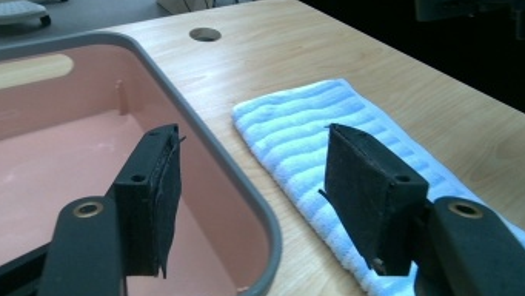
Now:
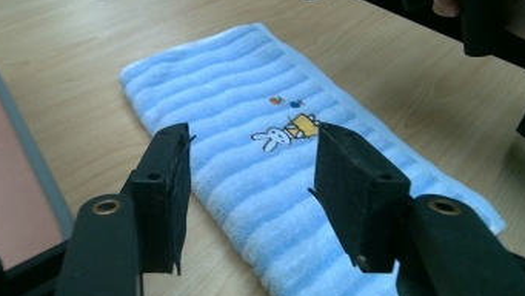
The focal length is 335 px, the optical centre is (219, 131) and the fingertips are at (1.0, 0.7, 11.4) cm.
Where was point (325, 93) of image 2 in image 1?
[401, 143]
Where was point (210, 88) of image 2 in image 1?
[306, 129]
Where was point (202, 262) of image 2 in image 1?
[308, 265]
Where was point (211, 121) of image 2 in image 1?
[310, 155]
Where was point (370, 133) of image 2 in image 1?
[441, 181]
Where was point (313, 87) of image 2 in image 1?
[390, 137]
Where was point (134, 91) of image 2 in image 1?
[246, 125]
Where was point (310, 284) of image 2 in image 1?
[402, 289]
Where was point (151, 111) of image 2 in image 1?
[260, 142]
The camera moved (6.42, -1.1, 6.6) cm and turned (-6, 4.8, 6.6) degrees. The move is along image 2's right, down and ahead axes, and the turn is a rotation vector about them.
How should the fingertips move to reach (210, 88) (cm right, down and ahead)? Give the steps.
In image 1: (306, 129)
Lens distortion: small
Without the rotation = (306, 129) rotated by (6, -4.8, -6.6) degrees = (274, 86)
Shift in x = 274 − 210 = 64 px
Pixels from centre = 274 − 219 = 55 px
Depth = (focal length × move right − pixels from centre × move ahead) ÷ shift = (335 × 6.42 − 55 × 6.6) ÷ 64 = (2150.7 − 363) ÷ 64 = 1787.7 ÷ 64 = 27.9 cm
Right of the camera = (x − centre x) × depth ÷ focal length = (210 − 219) × 27.9 ÷ 335 = -0.7 cm
Down from the camera = (y − centre y) × depth ÷ focal length = (88 − 131) × 27.9 ÷ 335 = -3.6 cm
From the fingertips = (right, down, depth) − fingertips = (-0.7, -3.6, 27.9) − (1.0, 0.7, 11.4) = (-1.7, -4.3, 16.5) cm
Would closing now pinch that exact spot? no
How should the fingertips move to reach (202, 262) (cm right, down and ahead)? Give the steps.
In image 1: (308, 265)
Lens distortion: small
Without the rotation = (308, 265) rotated by (6, -4.8, -6.6) degrees = (288, 215)
Shift in x = 288 − 202 = 86 px
Pixels from centre = 288 − 219 = 69 px
Depth = (focal length × move right − pixels from centre × move ahead) ÷ shift = (335 × 6.42 − 69 × 6.6) ÷ 86 = (2150.7 − 455.4) ÷ 86 = 1695.3 ÷ 86 = 19.7 cm
Right of the camera = (x − centre x) × depth ÷ focal length = (202 − 219) × 19.7 ÷ 335 = -1.0 cm
Down from the camera = (y − centre y) × depth ÷ focal length = (262 − 131) × 19.7 ÷ 335 = 7.7 cm
From the fingertips = (right, down, depth) − fingertips = (-1.0, 7.7, 19.7) − (1.0, 0.7, 11.4) = (-2.0, 7.0, 8.3) cm
Would closing now pinch that exact spot? no
